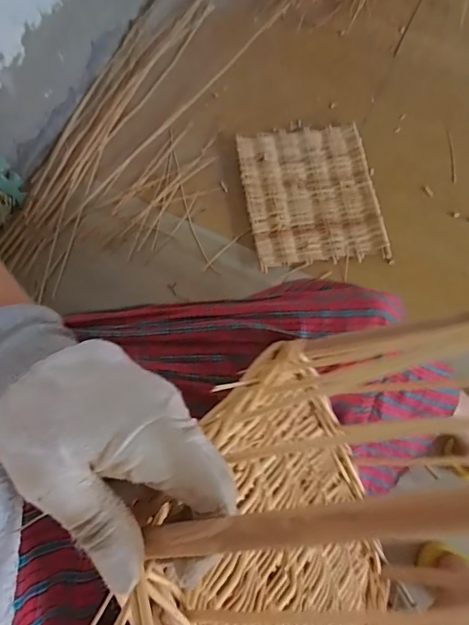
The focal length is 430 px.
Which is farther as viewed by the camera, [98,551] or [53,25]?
[53,25]

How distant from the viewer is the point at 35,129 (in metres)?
0.885

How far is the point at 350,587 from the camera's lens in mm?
442

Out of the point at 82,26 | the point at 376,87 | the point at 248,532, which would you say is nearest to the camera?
the point at 248,532

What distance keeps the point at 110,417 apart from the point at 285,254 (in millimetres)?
711

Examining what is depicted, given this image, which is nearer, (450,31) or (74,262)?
(74,262)

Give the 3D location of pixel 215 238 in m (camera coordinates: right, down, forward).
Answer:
(-0.040, -0.156, 0.900)

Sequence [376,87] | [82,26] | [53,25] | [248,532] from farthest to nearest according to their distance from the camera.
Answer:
1. [376,87]
2. [82,26]
3. [53,25]
4. [248,532]

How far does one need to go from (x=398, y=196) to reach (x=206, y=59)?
1.787 feet

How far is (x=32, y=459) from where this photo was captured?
0.190 m

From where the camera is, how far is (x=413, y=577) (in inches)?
19.14

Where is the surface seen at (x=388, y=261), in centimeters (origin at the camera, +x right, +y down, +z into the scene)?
(31.5, -10.4, 87.4)

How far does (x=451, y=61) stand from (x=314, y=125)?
373 millimetres

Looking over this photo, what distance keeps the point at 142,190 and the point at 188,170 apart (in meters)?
0.109

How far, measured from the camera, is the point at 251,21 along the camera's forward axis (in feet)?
3.283

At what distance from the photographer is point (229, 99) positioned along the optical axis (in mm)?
983

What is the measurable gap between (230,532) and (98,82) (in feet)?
3.449

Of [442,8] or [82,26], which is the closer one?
[82,26]

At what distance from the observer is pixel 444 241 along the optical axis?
894mm

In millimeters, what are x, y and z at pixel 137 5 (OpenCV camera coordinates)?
(-229, -721, 1007)

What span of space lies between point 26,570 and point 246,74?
1.030 m

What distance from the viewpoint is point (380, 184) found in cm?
92.6

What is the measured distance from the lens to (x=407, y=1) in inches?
40.61
